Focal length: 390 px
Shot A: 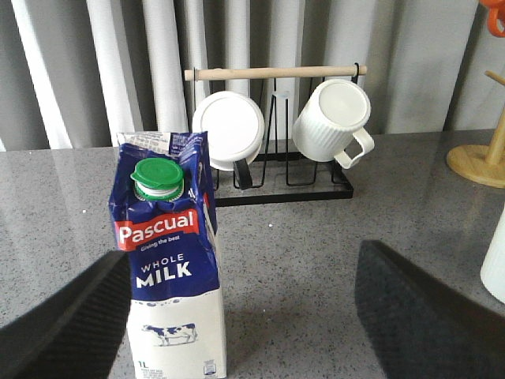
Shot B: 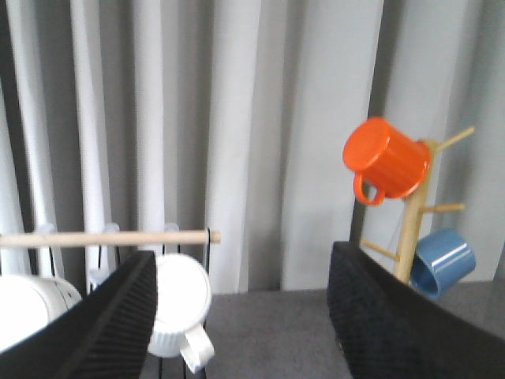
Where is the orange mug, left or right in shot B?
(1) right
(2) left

1

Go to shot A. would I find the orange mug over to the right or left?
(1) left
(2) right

2

